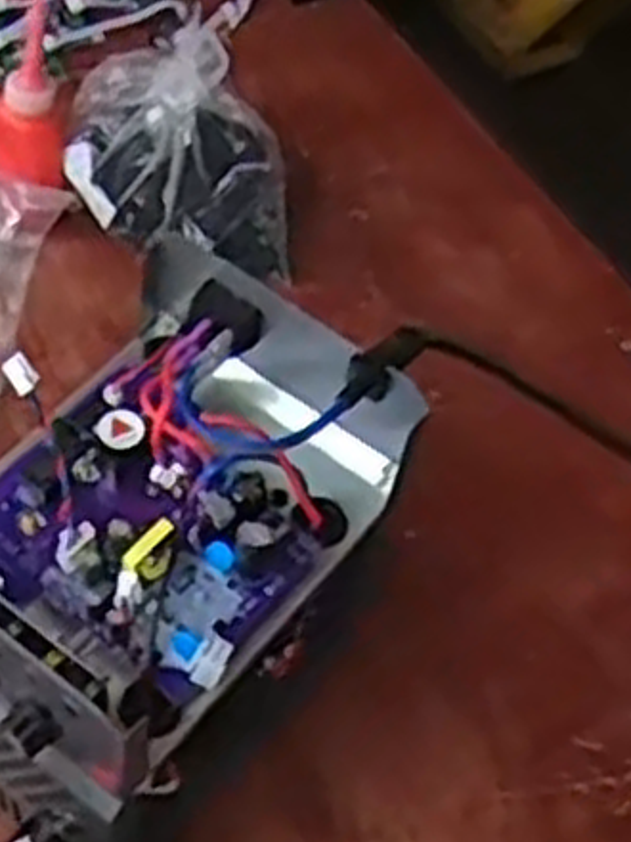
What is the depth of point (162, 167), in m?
0.793
